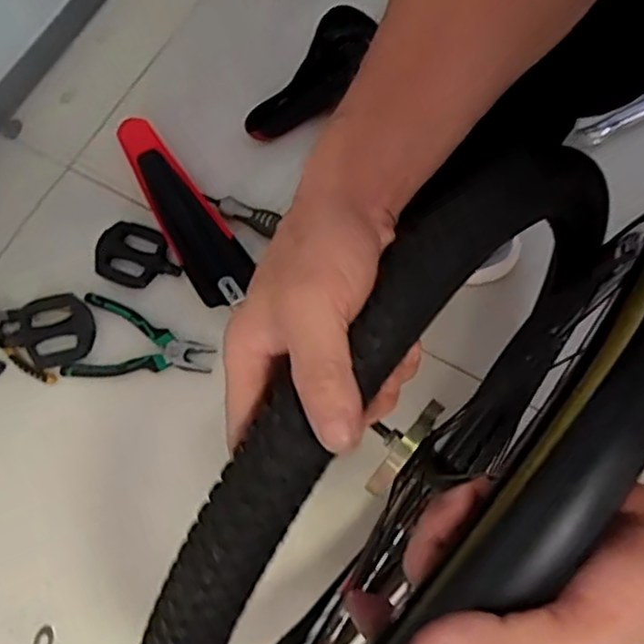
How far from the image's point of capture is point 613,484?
25.5 cm

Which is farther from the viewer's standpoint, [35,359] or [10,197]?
[10,197]

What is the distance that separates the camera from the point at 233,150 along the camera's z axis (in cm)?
92.8

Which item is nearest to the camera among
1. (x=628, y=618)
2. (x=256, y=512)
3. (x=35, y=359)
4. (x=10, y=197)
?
(x=628, y=618)

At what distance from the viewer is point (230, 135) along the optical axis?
3.067ft

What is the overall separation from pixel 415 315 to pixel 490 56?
0.135 metres

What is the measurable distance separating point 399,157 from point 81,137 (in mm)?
779

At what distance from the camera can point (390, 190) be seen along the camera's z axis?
334mm

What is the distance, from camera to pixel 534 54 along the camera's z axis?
344 millimetres

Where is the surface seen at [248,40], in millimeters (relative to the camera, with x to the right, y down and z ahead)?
(-113, -430, 1024)

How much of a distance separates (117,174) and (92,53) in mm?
216

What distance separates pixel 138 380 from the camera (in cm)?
83.1

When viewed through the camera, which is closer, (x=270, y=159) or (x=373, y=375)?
(x=373, y=375)

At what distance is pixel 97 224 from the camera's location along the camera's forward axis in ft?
2.923

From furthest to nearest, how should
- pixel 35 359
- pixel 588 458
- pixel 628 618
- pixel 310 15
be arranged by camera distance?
pixel 310 15, pixel 35 359, pixel 588 458, pixel 628 618

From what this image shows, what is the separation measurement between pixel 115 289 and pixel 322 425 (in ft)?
2.113

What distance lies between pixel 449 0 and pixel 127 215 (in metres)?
0.676

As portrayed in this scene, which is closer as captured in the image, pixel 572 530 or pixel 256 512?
pixel 572 530

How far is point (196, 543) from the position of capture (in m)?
0.312

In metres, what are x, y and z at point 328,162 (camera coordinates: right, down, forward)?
(0.003, -0.078, 0.327)

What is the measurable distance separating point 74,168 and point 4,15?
202mm

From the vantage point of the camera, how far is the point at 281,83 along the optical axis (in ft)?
3.205

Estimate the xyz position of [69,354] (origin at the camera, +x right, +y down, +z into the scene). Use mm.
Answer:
(-318, 42, 827)
